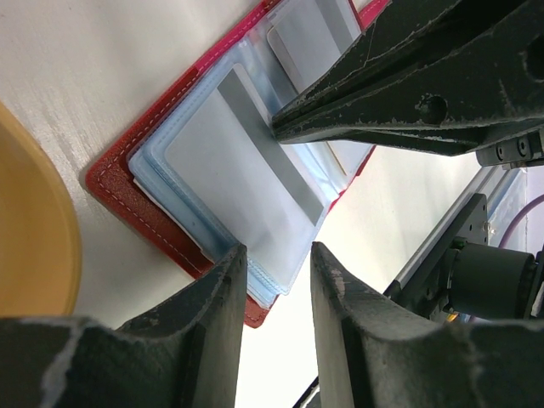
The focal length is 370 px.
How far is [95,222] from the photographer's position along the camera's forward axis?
0.12 meters

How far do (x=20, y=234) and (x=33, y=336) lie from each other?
0.248 ft

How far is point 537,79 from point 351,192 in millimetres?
153

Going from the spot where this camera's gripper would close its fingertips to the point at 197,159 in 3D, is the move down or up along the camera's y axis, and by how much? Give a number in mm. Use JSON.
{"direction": "up", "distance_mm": 35}

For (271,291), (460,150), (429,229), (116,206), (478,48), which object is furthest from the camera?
(429,229)

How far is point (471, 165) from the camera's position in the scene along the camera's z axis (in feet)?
1.18

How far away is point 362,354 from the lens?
0.175 feet

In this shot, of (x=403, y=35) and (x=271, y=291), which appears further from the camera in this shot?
(x=271, y=291)

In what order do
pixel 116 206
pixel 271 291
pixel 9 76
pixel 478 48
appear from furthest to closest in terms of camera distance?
pixel 271 291 > pixel 116 206 > pixel 9 76 > pixel 478 48

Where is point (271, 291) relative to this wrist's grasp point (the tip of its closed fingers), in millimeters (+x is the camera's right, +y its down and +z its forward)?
(-2, 21, 19)

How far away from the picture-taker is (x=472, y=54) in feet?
0.27

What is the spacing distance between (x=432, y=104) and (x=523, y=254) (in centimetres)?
25.8

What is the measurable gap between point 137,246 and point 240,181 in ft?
0.15

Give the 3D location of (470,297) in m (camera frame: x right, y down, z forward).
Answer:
(0.162, 0.076, 0.293)

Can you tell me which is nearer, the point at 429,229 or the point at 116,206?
the point at 116,206

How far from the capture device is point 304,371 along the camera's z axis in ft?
0.68

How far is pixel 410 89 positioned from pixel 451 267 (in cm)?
24.8

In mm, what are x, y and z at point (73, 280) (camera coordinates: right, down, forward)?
(-41, 16, 76)

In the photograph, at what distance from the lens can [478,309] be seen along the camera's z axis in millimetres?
291

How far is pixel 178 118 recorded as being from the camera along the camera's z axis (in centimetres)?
12.6

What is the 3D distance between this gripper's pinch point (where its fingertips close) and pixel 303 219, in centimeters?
3.4

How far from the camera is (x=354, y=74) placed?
119mm

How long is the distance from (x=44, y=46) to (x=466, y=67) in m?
0.11

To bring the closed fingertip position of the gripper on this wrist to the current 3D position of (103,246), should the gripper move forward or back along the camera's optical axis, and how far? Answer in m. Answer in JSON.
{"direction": "back", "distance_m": 0.027}

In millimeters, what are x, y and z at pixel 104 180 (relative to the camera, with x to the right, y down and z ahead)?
(-53, -7, 117)

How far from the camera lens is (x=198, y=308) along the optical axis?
0.273 ft

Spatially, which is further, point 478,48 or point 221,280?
point 221,280
